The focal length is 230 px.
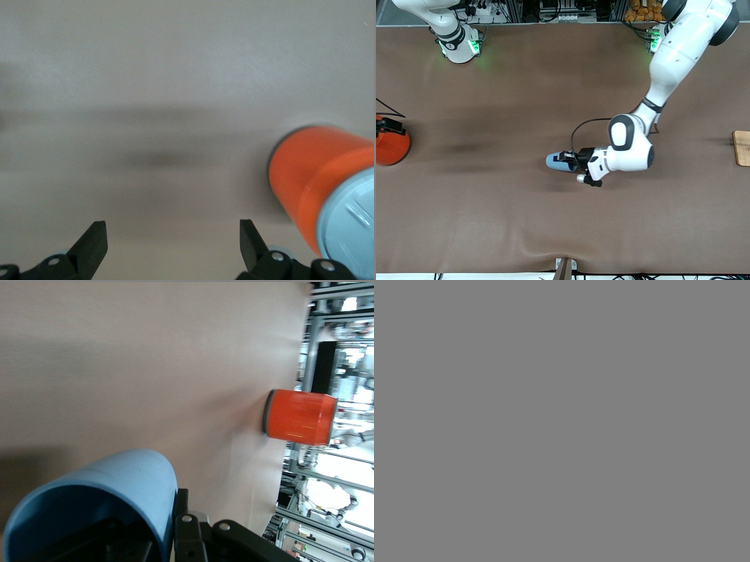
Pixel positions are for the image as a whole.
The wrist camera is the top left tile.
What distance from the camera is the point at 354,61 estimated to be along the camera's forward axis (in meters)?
0.399

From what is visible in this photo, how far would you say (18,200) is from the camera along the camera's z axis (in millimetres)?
541

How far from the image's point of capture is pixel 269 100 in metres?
0.429

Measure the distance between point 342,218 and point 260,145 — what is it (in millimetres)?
210

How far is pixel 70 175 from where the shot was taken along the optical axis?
512 mm

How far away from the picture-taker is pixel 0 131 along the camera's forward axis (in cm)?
50.4

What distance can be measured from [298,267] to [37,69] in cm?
55.1

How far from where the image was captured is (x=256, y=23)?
402mm

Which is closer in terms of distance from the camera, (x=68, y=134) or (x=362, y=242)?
(x=362, y=242)

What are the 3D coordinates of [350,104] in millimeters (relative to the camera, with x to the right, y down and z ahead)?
(302, -67, 416)

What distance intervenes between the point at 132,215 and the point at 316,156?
398 millimetres

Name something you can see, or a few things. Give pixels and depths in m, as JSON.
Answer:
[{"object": "grey lid", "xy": [350, 218], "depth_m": 0.260}]

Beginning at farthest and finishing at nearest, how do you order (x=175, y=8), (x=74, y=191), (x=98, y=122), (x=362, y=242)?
(x=74, y=191)
(x=98, y=122)
(x=175, y=8)
(x=362, y=242)

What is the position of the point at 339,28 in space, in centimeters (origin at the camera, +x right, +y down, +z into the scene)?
(26.3, -19.7, 39.0)

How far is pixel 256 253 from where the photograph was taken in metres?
0.114

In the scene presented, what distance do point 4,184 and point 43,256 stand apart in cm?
20.8

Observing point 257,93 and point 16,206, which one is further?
point 16,206

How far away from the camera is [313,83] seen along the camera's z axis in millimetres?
414
